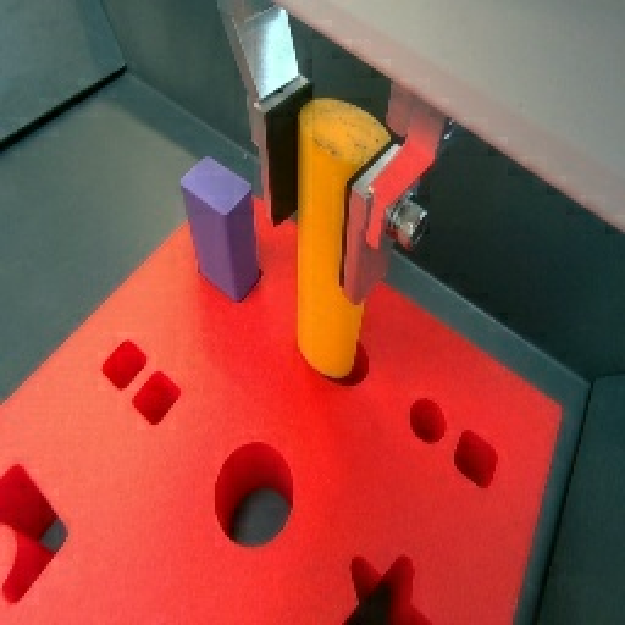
The actual distance between the spot at column 45, row 465 and the spot at column 159, row 413 is close to 5.5 centimetres.
Between the spot at column 45, row 465 and the spot at column 567, row 509, the one that comes first in depth is the spot at column 45, row 465.
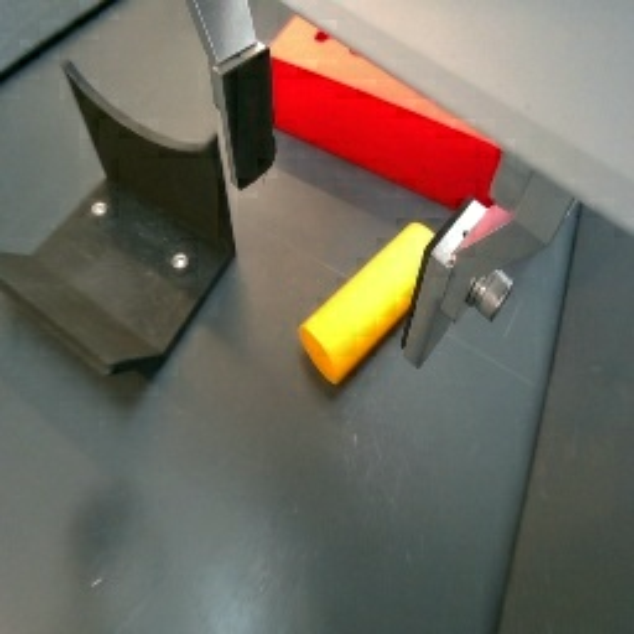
The actual distance between the spot at column 211, row 206 and the spot at column 115, row 63 is close to 23.0 centimetres.
Between the spot at column 343, row 461 and the spot at column 347, row 241, the one that comes first in depth is the spot at column 343, row 461.
